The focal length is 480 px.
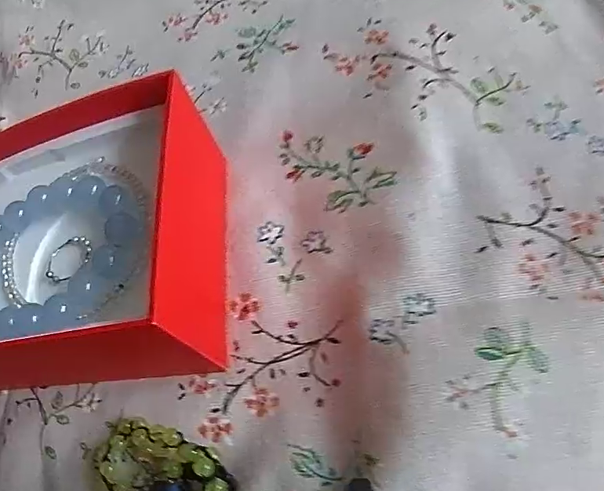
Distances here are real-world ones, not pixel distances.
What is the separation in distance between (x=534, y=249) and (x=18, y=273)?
185 mm

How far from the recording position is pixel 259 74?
0.697 ft

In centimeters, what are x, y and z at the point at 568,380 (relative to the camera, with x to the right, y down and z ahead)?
(8.3, 3.6, 12.9)

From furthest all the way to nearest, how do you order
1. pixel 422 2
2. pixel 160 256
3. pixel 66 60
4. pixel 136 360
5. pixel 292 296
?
1. pixel 66 60
2. pixel 422 2
3. pixel 292 296
4. pixel 136 360
5. pixel 160 256

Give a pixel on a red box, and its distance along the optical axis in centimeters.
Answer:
[33,367], 14.2 centimeters

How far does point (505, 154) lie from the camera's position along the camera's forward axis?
0.172m

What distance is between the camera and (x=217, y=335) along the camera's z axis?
159 mm

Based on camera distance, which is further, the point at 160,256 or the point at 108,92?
the point at 108,92

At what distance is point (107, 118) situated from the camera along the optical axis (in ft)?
0.551

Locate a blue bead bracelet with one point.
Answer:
(60, 256)

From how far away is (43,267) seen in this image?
0.521ft

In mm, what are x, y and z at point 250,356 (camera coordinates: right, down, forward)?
(-18, 38, 163)

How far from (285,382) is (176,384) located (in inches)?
1.56

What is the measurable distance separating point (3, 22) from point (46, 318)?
0.843 ft

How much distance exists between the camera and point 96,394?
165 millimetres

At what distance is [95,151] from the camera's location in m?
0.167

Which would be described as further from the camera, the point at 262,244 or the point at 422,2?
the point at 422,2

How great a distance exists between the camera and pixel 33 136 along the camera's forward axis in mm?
170

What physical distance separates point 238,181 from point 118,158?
0.168 feet

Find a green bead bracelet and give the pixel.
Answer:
(166, 460)
